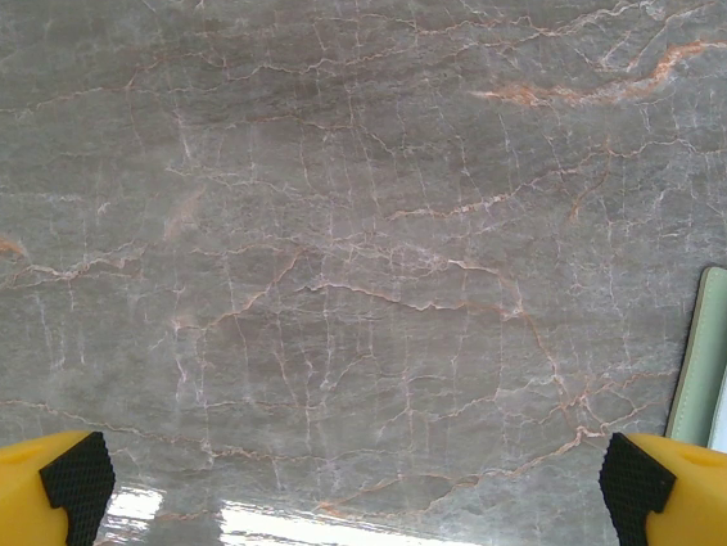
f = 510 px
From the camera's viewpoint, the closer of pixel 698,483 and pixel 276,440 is pixel 698,483.
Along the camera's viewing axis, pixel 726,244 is 0.253 m out.
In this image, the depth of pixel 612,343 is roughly 0.245 m.
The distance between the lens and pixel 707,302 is 0.247 m.
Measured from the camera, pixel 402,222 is 0.230 m away.
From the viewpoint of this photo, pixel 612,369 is 0.245 m away.
